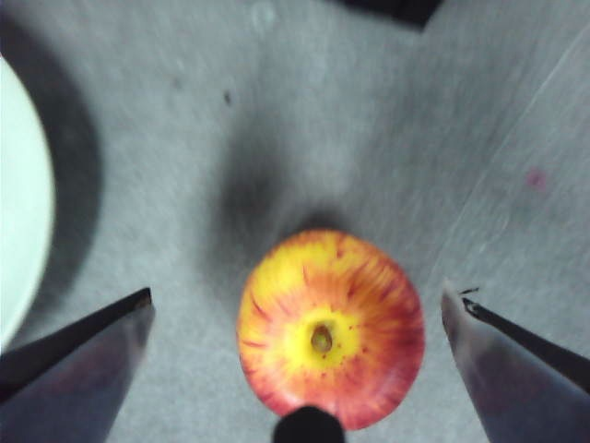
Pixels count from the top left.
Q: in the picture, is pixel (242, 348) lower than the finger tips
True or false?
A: true
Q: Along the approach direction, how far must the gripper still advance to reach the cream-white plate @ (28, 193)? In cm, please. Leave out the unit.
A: 5.6
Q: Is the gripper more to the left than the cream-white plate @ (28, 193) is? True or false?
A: false
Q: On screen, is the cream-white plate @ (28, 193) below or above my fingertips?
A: above
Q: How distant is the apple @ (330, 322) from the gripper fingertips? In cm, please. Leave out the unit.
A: 1.4
